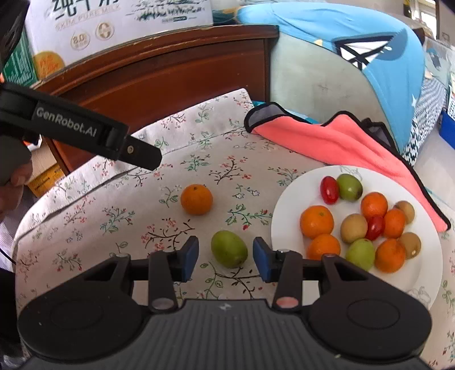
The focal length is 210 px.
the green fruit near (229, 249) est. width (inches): 1.4
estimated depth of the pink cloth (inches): 10.1
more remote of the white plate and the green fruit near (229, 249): white plate
